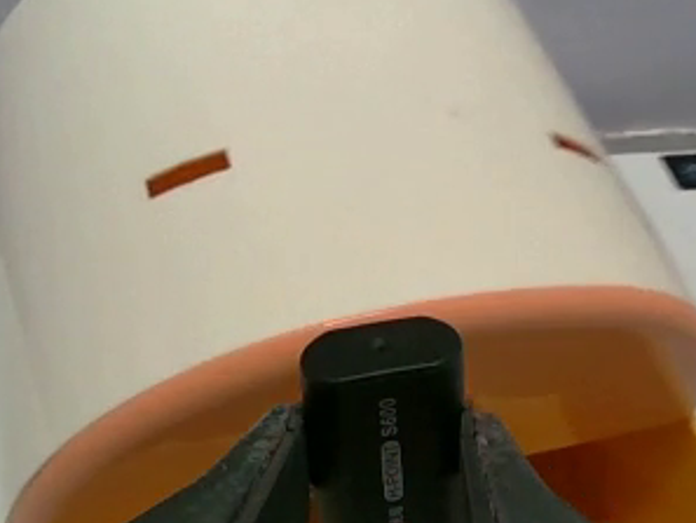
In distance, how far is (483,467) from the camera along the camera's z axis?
111mm

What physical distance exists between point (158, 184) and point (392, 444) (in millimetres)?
124

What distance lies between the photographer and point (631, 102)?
2.184 feet

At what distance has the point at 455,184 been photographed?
0.789 ft

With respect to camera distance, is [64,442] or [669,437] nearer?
[64,442]

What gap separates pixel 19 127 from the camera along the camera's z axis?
0.959 ft

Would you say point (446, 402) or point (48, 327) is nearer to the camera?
point (446, 402)

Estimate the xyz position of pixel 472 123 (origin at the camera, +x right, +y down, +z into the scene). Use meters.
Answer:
(0.035, -0.038, 0.259)

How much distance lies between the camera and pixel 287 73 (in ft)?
0.848

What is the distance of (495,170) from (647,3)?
15.89 inches

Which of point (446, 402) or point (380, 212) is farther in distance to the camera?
point (380, 212)

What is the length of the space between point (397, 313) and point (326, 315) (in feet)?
0.053

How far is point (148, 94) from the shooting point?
10.32 inches

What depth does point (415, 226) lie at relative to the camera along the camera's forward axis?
0.229 m

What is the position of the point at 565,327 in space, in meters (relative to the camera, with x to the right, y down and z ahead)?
(0.055, 0.017, 0.230)

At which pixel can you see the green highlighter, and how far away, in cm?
(385, 517), 15.3 cm

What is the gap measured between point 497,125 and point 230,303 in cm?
9.6

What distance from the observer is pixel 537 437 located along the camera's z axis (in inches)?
10.89
